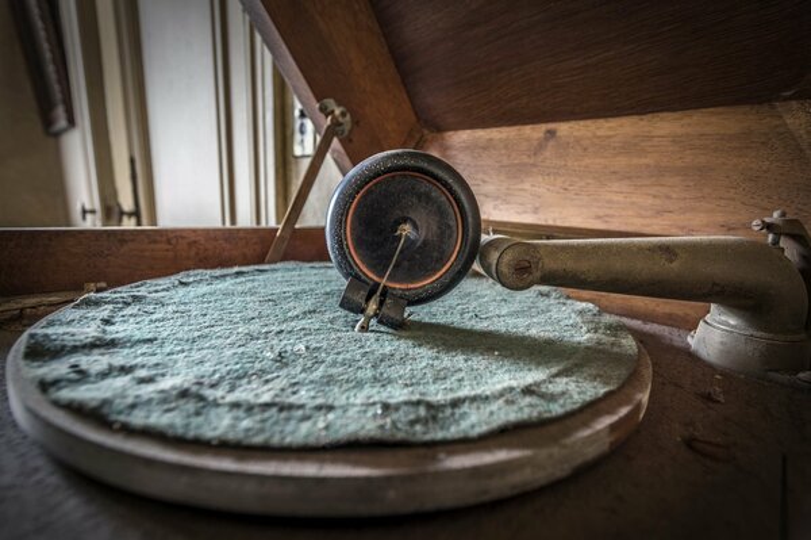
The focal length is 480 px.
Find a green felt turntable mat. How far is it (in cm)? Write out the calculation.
Pixel: (319, 360)
Endpoints: (22, 355), (633, 366)
Span in pixels = sqrt((633 - 22)^2 + (366 - 355)^2) = 611 px
Physical span ≈ 31.1 cm
Depth = focal length * physical span / span in pixels = 480 * 31.1 / 611 = 24.4 cm
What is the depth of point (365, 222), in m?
0.318
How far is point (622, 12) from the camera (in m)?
0.368
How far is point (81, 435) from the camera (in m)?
0.172
